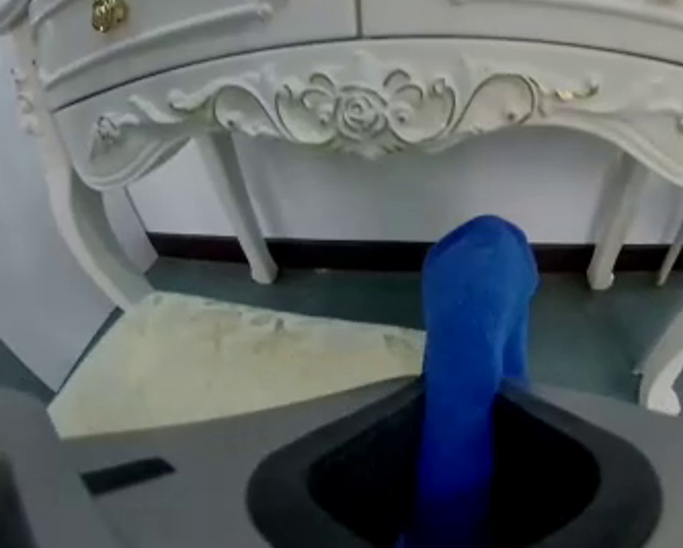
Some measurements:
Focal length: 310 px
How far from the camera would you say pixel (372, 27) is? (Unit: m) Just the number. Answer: 0.169
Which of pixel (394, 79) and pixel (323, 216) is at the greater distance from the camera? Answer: pixel (323, 216)
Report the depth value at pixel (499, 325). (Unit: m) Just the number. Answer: 0.094
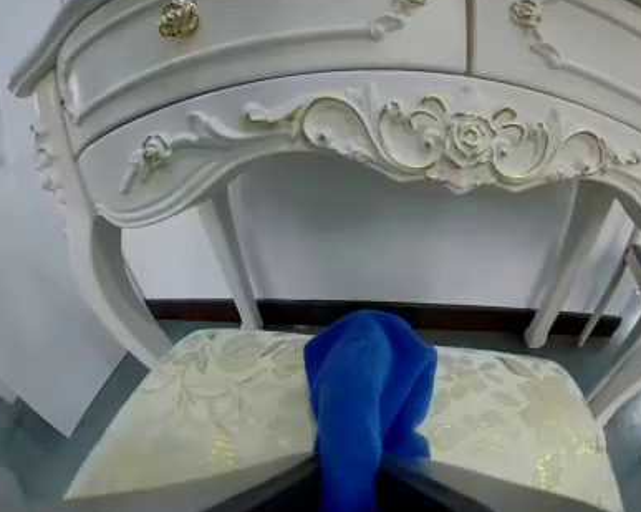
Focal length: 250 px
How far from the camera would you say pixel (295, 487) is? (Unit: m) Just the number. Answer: 0.059
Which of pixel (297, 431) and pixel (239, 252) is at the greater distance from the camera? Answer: pixel (239, 252)
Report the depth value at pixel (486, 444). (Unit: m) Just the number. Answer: 0.082
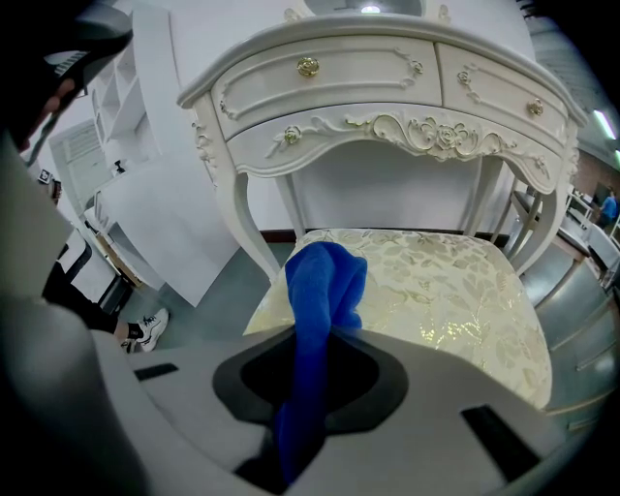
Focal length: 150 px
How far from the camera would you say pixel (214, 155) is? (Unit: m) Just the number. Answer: 0.247
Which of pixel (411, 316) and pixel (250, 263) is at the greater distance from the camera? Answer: pixel (250, 263)
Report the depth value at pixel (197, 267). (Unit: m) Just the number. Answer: 0.695
